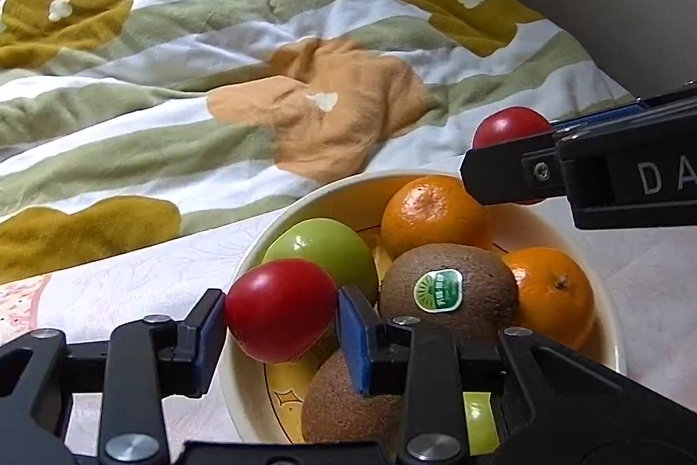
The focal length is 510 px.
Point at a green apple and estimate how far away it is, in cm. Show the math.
Position in the image: (326, 248)
Edges: (281, 235), (376, 268)
Span in the image = √((376 - 281)² + (268 - 235)²) = 101 px
Real span ≈ 4.6 cm
Depth = focal length · real span / span in the image = 510 · 4.6 / 101 = 23.2 cm
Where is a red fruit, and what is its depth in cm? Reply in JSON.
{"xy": [281, 309], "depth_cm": 13.6}
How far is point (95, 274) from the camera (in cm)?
29.7
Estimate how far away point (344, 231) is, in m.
0.23
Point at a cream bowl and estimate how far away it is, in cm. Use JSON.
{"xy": [608, 330], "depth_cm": 21.3}
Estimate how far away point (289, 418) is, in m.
0.22
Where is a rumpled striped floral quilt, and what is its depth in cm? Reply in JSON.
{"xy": [86, 94], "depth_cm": 65.6}
